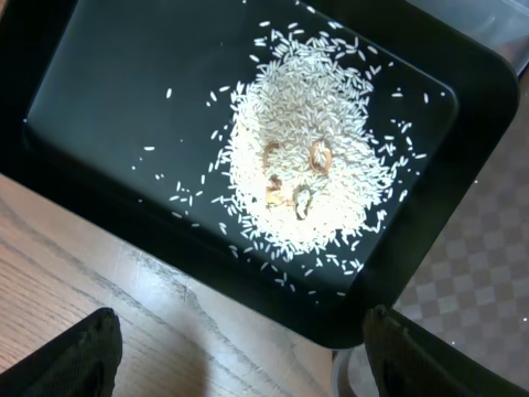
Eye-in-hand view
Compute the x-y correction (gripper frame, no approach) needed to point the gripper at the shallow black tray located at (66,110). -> Move the gripper 0.116 m to the left and 0.020 m up.
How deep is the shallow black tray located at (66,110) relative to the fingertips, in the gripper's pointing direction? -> Around 0.169 m forward.
